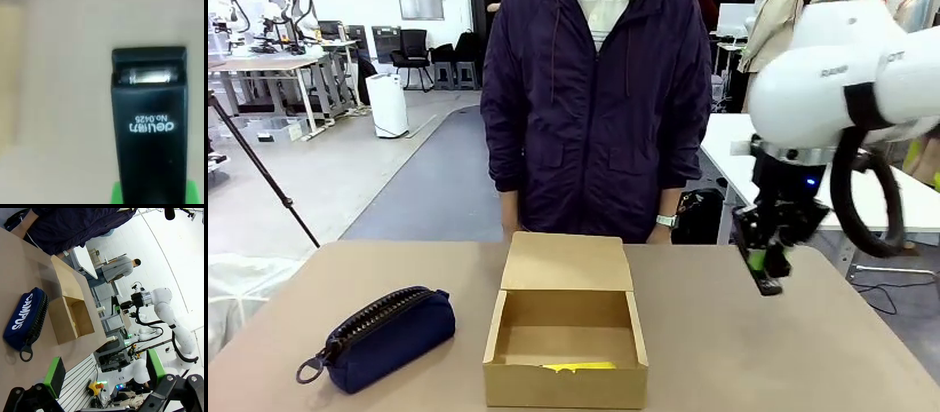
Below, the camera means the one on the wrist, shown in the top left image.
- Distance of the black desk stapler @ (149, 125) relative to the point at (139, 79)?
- 1.7 cm
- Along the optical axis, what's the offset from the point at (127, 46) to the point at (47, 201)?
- 7.2 cm
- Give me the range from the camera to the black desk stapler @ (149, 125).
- 10.9 cm
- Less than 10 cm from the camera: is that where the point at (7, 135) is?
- nope
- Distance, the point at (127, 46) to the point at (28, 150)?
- 18.7 cm
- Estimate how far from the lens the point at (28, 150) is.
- 38.9 cm
